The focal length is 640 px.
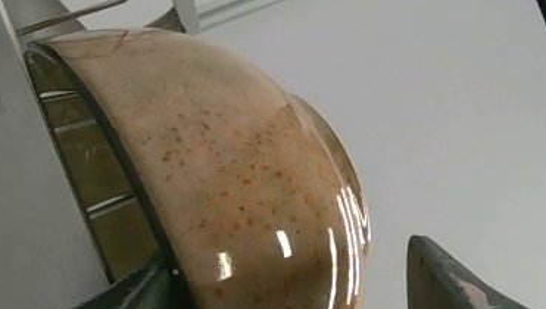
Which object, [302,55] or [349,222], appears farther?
[302,55]

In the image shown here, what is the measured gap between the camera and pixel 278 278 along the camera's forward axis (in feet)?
0.429

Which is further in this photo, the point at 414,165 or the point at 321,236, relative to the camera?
the point at 414,165

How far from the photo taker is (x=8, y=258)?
0.470 feet

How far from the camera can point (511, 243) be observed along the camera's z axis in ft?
3.014

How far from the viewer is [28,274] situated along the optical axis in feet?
0.470

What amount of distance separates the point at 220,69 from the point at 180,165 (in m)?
0.032

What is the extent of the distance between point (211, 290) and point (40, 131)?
5.5 centimetres

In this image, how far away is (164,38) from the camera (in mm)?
158

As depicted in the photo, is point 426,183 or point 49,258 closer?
point 49,258

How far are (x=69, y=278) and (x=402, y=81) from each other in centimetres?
82.1

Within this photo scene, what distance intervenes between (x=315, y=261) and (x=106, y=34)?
7.5 cm

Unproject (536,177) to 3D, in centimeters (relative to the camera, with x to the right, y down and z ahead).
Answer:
(39.2, 3.4, 92.5)

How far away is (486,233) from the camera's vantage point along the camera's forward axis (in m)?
0.917

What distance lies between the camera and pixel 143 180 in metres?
0.126

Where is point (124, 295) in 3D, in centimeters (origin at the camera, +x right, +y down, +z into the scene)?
(-2.4, 2.3, 10.3)

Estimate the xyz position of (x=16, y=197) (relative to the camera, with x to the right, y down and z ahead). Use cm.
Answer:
(-5.7, 1.0, 14.4)

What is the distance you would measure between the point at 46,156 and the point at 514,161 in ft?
2.888

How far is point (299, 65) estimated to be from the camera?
0.909 m

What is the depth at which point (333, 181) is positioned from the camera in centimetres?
14.6

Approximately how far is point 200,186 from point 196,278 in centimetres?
1.9
